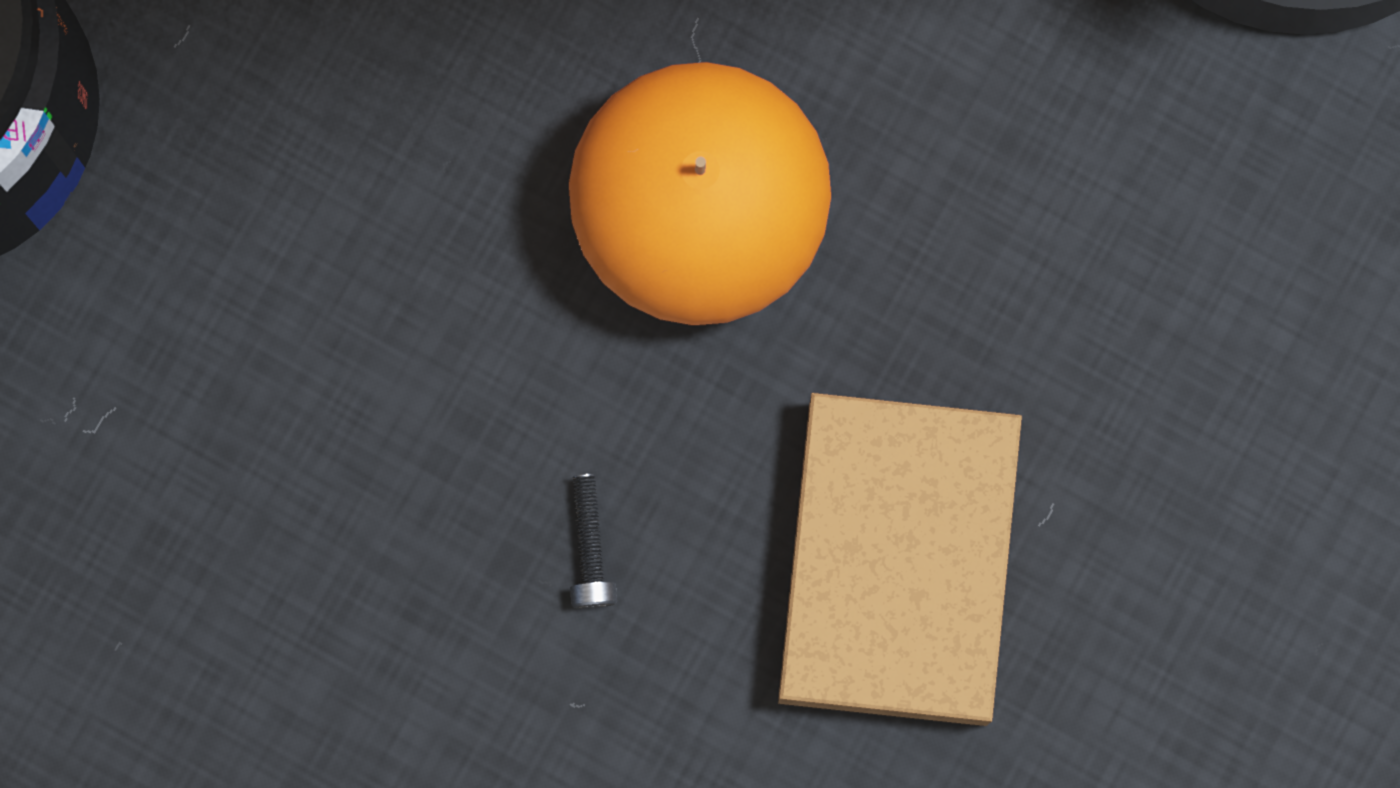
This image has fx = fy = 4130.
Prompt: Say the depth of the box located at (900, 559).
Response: Approx. 100.8 cm

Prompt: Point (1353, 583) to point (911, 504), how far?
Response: Approx. 11.4 cm

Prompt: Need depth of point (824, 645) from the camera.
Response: Approx. 100.5 cm

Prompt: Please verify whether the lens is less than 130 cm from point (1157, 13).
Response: Yes

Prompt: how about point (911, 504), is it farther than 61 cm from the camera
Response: Yes

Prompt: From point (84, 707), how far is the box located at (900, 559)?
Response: Approx. 20.5 cm

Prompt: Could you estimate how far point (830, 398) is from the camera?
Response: Approx. 101.3 cm

